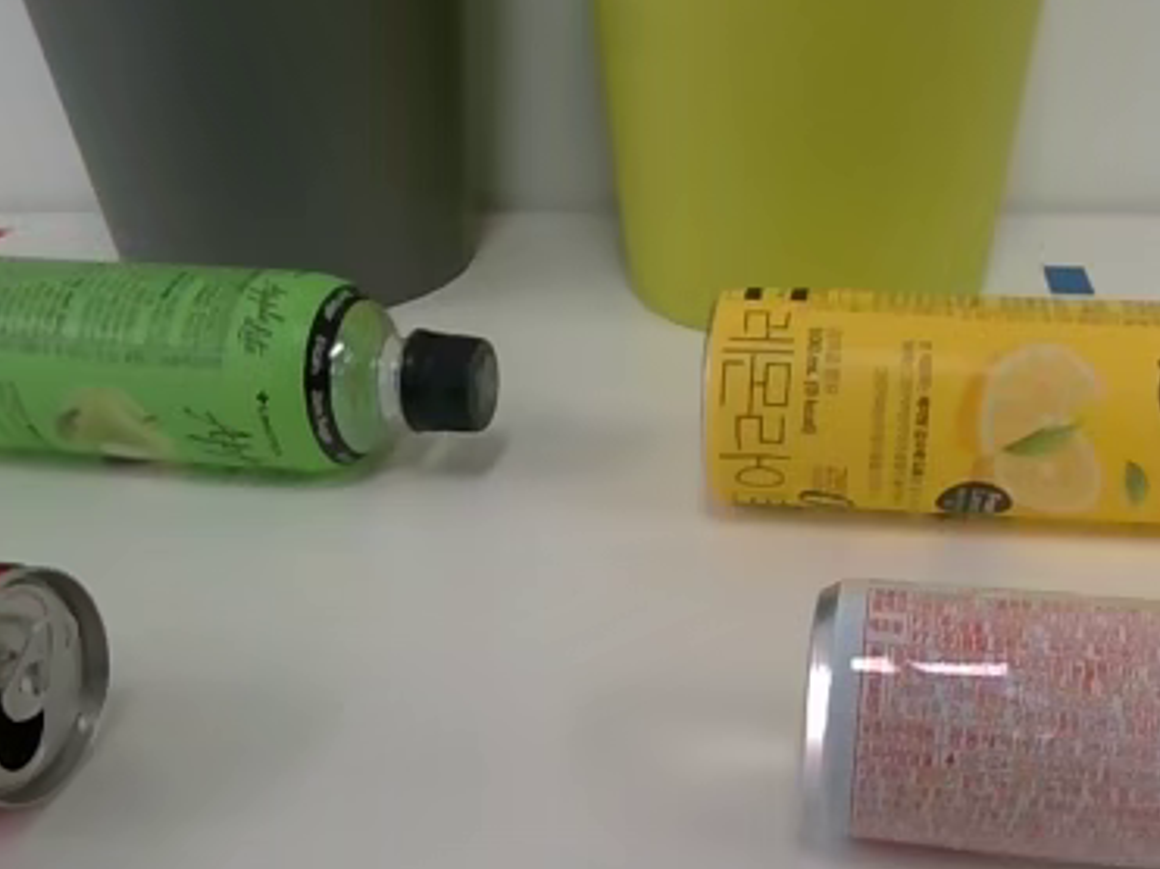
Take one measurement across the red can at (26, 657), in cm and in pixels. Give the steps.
Physical span ≈ 5.3 cm
Edge pixels: (26, 567), (26, 808)
Apparent span = 808 - 567 = 241 px
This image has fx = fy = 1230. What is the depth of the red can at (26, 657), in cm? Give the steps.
Distance = focal length × physical span / apparent span = 1230 × 5.3 / 241 = 27.0 cm
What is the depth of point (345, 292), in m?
0.381
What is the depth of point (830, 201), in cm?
46.0
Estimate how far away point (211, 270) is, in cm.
38.5
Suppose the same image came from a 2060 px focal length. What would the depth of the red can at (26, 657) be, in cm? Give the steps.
Distance = focal length × physical span / apparent span = 2060 × 5.3 / 241 = 45.3 cm
